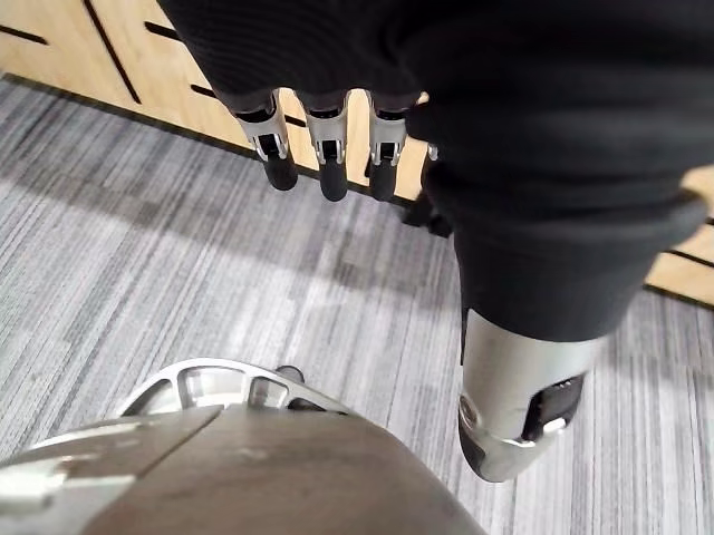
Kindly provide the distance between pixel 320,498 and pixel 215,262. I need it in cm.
57.8
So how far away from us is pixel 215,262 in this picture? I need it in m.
0.622
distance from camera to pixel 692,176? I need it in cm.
45.8
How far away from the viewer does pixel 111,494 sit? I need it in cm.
11.8
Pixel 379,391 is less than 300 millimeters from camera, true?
no
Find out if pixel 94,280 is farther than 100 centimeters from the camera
no
